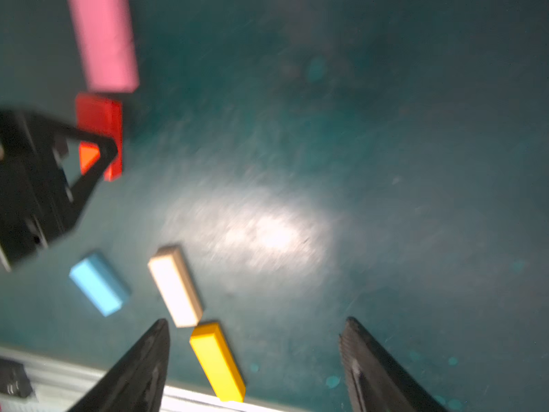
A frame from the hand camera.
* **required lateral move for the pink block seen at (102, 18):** left
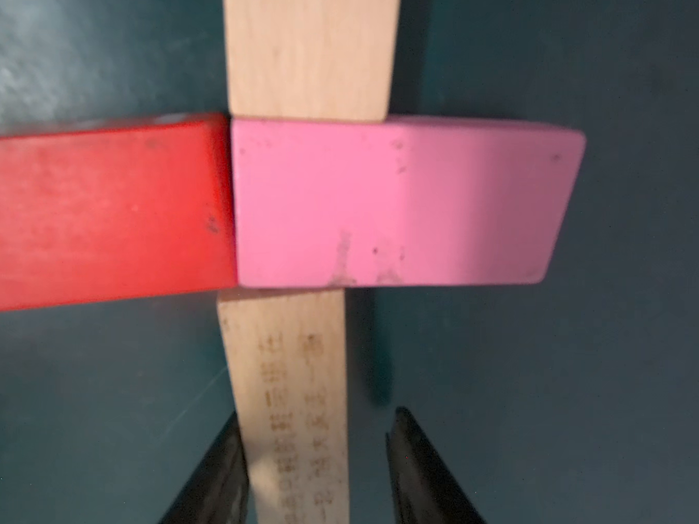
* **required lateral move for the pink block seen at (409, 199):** right
